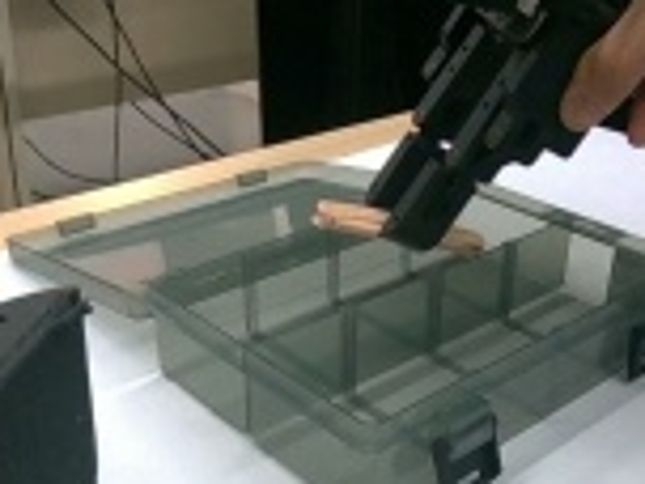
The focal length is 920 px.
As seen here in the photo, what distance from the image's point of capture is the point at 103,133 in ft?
4.02

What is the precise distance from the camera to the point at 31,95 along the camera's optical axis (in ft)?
3.75

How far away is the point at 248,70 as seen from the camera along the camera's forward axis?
132.4 centimetres

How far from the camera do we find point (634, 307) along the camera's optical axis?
35.9 centimetres

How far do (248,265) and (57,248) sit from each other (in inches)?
4.90

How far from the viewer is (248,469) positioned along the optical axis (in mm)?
325

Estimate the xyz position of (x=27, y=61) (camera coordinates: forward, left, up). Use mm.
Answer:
(1130, 352, 216)

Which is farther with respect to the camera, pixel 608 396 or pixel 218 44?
pixel 218 44

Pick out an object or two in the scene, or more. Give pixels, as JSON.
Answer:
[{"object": "clear grey compartment box", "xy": [401, 346]}]

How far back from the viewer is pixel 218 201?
52.8 centimetres

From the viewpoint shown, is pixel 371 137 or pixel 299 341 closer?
pixel 299 341

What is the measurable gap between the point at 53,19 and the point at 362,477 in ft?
3.17

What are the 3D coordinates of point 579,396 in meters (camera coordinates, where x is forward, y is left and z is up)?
(0.367, -0.104, -0.063)

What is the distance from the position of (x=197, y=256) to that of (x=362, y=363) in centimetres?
13.2

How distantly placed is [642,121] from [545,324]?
0.11 metres

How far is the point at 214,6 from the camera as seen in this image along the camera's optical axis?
4.144ft

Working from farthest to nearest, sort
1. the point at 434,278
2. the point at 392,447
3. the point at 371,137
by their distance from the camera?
the point at 371,137 → the point at 434,278 → the point at 392,447

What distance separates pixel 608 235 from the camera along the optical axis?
412mm
